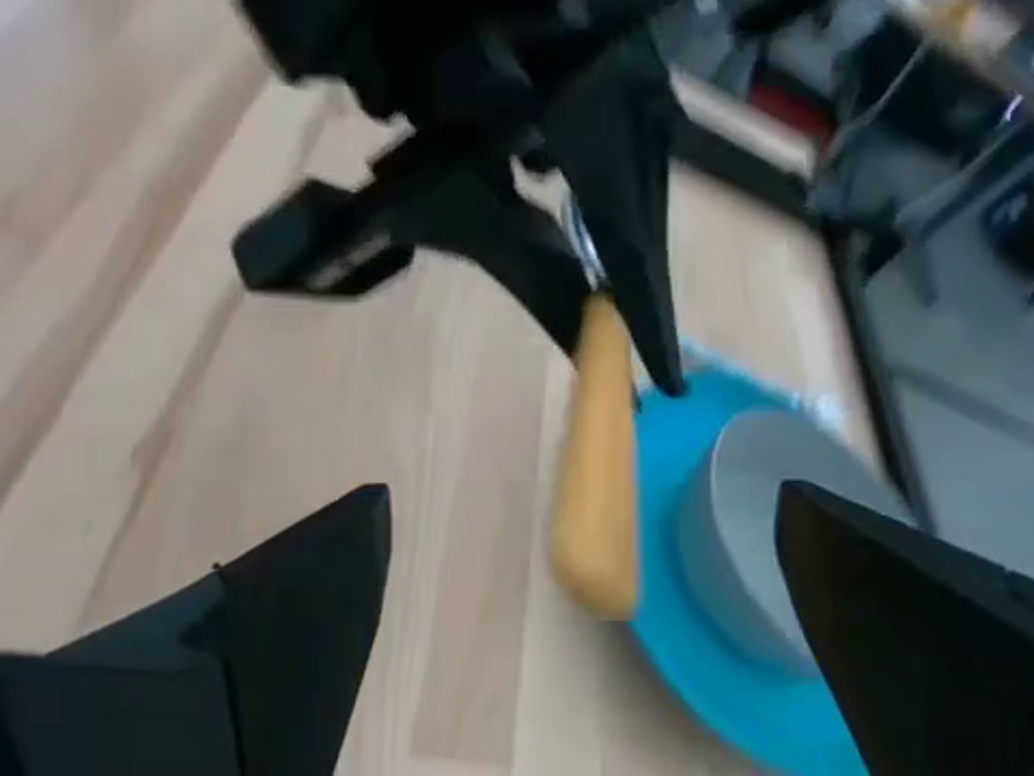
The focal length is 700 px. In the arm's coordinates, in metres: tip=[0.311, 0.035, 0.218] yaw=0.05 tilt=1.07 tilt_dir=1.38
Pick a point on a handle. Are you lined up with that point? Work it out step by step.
Handle: at (593, 552)
Going straight down, the gripper lands at: (579, 511)
Gap right in the image ≈ -0.005 m (measured in the arm's xy plane; from this camera angle, the point appears right of the landing spot)
Gap up in the image ≈ -0.013 m
Image right, in the arm's axes = (cos(yaw), sin(yaw)) = (cos(0.05), sin(0.05)) = (0.999, 0.050)
Image up, in the arm's axes = (-sin(yaw), cos(yaw)) = (-0.050, 0.999)
Move = gap right × image right + gap up × image up = -0.005 × (0.999, 0.050) + (-0.013) × (-0.050, 0.999) = (-0.004, -0.013) m
Target = tip + move = (0.311, 0.035) + (-0.004, -0.013) = (0.307, 0.022) m
Length of the move = √((-0.004)² + (-0.013)²) = 0.014 m
Lined up (within 0.02 m)? 0.014 < 0.02, so yes
